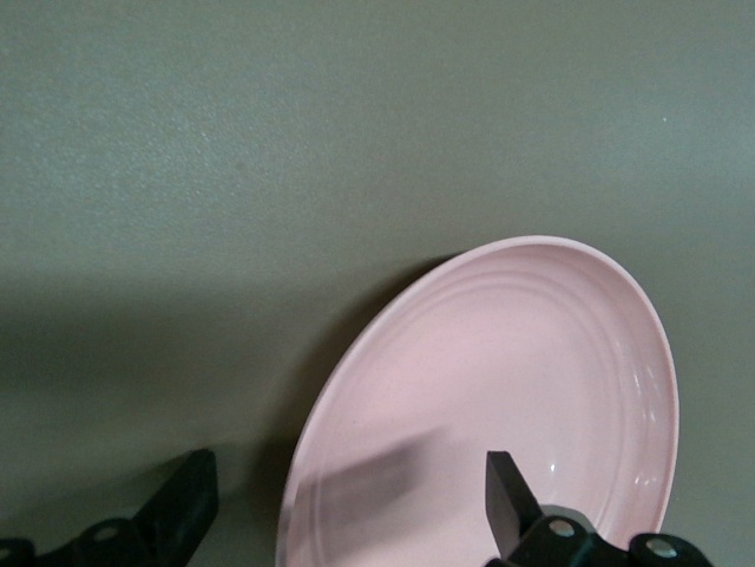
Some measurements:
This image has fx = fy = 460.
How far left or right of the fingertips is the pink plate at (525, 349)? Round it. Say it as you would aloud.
right three inches
